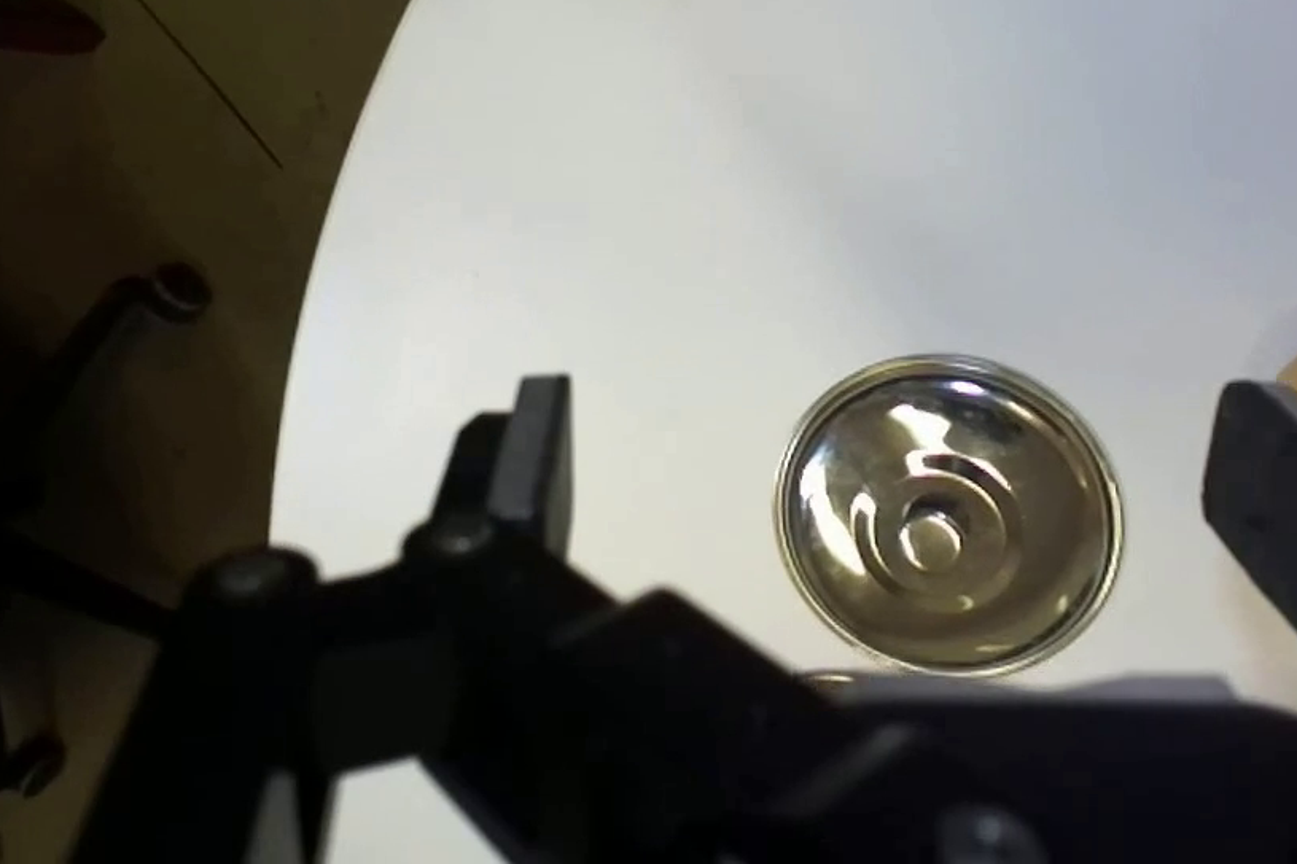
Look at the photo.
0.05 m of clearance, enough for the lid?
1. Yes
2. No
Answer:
2
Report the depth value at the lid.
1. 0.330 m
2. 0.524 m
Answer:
1
